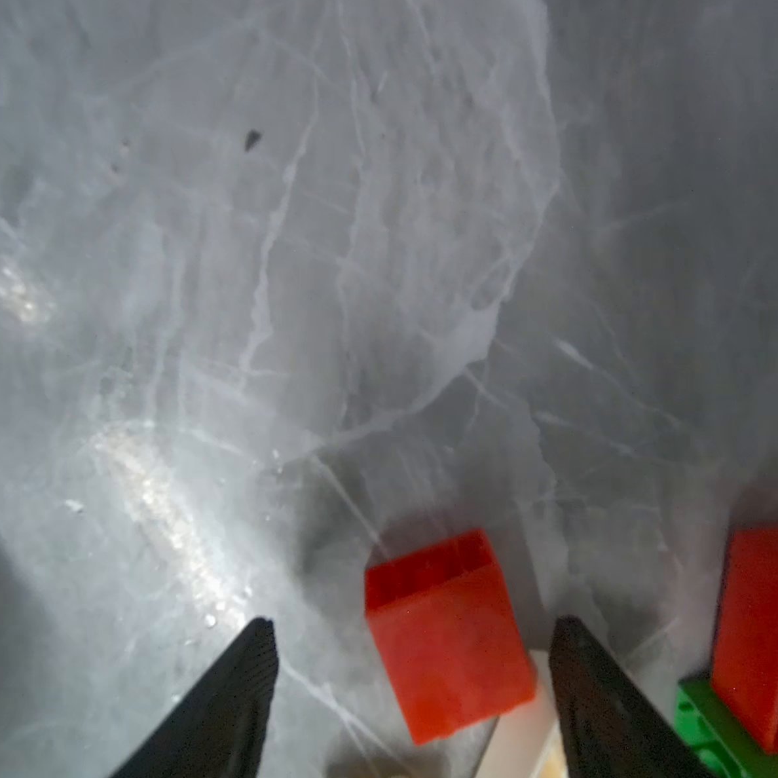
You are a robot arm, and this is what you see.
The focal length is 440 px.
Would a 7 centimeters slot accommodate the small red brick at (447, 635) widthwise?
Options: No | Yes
Yes
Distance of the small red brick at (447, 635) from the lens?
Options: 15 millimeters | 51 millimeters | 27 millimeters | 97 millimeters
97 millimeters
